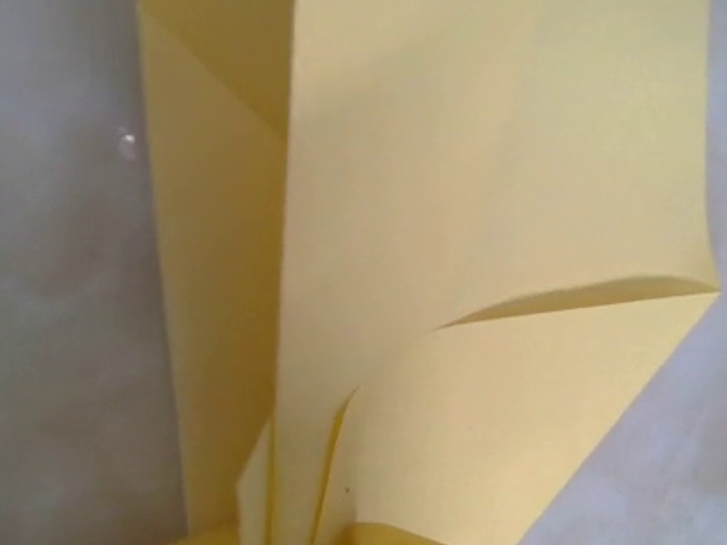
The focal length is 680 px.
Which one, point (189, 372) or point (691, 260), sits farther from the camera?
point (691, 260)

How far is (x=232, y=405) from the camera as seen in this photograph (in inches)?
3.28

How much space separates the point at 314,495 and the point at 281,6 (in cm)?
6.2

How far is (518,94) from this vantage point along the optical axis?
0.100 metres

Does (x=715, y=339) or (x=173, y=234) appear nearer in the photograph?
(x=173, y=234)

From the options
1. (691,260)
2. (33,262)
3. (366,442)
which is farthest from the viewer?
(691,260)

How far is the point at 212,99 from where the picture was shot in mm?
76

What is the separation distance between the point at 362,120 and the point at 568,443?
0.068 m

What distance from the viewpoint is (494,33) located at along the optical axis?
95 mm

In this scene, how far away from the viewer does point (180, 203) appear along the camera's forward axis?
7.7 centimetres

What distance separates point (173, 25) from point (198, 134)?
0.012m

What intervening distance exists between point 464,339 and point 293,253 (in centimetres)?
3.3

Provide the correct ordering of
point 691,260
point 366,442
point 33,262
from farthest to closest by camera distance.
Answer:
point 691,260 → point 366,442 → point 33,262

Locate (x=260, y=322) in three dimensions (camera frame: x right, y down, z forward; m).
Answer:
(-0.013, 0.006, 0.083)

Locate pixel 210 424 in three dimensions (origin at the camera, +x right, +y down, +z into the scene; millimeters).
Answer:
(-19, 19, 82)

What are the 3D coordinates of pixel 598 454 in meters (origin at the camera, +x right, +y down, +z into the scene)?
(0.041, 0.032, 0.122)

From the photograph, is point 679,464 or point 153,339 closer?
point 153,339

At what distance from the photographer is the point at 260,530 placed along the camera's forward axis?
8.3 cm

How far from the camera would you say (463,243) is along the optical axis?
0.099 m

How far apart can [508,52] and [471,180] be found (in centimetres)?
1.8

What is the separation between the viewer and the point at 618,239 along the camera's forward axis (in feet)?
0.380

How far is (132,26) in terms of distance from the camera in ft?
0.240
